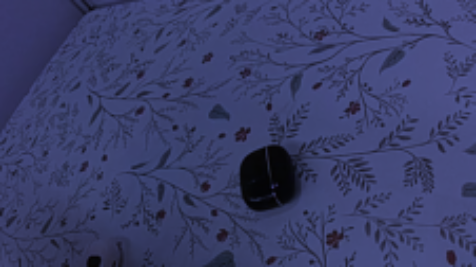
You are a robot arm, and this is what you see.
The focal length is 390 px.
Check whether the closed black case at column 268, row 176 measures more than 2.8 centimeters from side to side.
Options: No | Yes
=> Yes
